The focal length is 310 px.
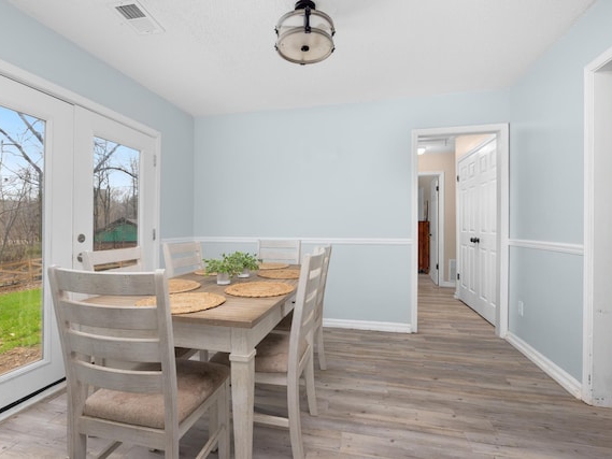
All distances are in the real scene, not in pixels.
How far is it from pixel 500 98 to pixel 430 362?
99.1 inches

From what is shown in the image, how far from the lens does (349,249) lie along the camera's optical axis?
3363mm

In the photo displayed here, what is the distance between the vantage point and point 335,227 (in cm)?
339

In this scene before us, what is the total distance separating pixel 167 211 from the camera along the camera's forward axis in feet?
10.7

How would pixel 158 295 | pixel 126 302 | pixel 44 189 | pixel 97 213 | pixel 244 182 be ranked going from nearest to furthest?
pixel 158 295 → pixel 126 302 → pixel 44 189 → pixel 97 213 → pixel 244 182

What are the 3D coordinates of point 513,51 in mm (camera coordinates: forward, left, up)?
(2415, -1550, 1337)

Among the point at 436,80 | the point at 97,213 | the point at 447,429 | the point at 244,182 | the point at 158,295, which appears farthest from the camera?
the point at 244,182

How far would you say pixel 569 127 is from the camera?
2149mm

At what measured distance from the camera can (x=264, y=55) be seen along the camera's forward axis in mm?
2402

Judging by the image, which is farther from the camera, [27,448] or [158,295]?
[27,448]

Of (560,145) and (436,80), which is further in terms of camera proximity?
(436,80)

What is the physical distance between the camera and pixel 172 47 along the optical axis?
2266mm

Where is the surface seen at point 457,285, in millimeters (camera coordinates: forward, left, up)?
(4696, -2214, -820)

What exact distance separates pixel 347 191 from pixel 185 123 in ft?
6.58

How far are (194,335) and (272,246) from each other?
1.58 meters

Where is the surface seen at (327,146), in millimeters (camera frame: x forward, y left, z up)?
(3396, -226, 892)

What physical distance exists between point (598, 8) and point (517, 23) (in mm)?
384

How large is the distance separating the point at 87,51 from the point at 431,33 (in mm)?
2468

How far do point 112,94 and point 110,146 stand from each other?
43 cm

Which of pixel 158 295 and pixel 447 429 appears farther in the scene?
pixel 447 429

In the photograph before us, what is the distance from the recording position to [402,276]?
324 cm

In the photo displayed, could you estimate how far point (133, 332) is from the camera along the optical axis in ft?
4.09

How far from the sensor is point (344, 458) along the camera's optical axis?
1.46m
